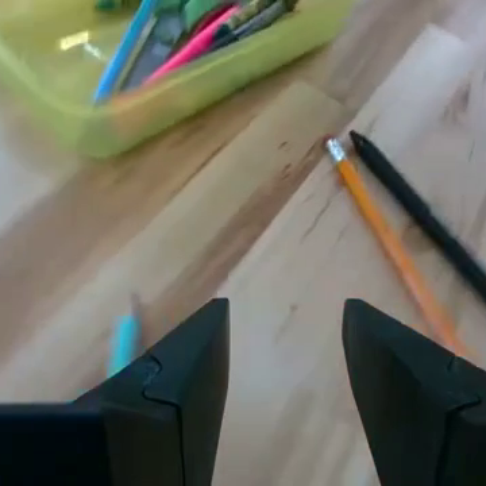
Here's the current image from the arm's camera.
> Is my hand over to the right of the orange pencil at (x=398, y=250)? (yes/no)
no
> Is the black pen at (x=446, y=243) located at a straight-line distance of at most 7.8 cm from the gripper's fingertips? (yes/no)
no
